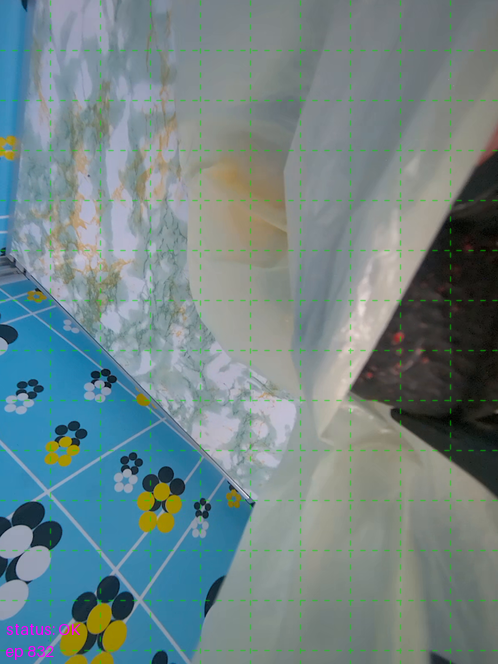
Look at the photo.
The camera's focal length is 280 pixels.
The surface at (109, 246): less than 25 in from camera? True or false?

True

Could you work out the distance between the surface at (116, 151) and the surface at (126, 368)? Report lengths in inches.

12.9

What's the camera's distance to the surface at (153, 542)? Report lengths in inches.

17.5

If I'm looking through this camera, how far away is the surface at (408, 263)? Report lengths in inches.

2.6

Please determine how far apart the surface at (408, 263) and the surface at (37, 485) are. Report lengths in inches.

21.0

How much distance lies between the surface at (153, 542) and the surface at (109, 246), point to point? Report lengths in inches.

18.2

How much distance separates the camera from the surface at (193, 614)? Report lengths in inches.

16.6

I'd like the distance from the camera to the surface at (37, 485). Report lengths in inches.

16.1

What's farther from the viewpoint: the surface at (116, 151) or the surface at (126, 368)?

surface at (126, 368)

